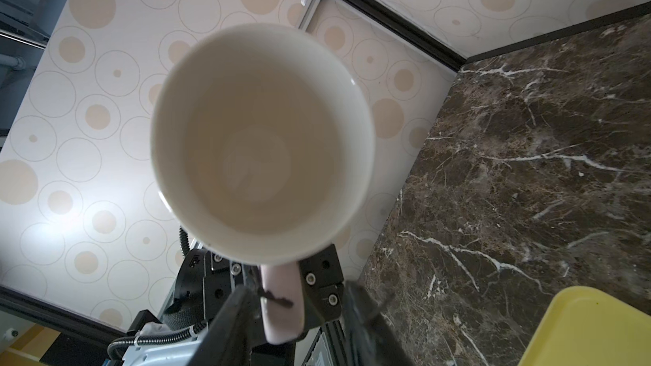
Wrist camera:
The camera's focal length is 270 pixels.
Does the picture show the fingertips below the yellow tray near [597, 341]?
no
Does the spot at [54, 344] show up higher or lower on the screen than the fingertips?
lower
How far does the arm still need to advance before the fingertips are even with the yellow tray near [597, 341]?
roughly 9 centimeters
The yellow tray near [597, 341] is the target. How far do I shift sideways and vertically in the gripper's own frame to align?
right 30 centimeters and down 20 centimeters
